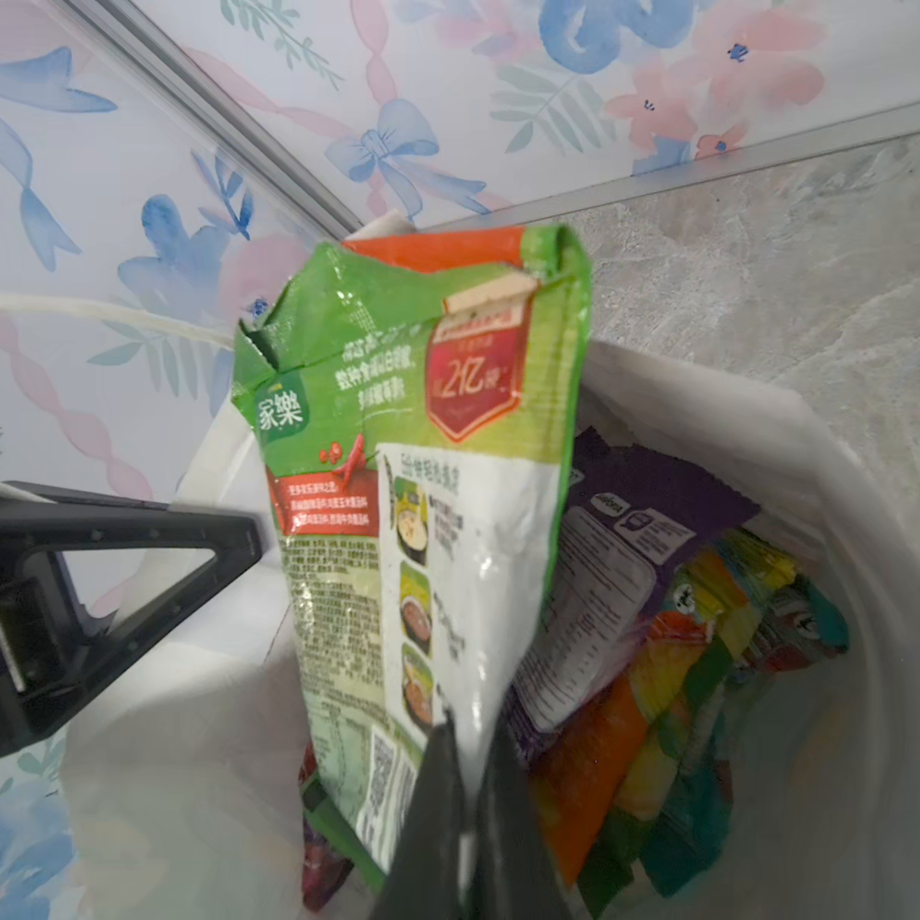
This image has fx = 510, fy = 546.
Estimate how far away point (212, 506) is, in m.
0.18
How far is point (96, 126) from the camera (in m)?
0.46
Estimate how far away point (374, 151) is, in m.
0.53
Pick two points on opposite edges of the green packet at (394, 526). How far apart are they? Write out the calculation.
True span ≈ 13.0 cm
Edge pixels: (364, 850), (421, 236)
Apparent span = √((421 − 364)² + (850 − 236)²) = 617 px
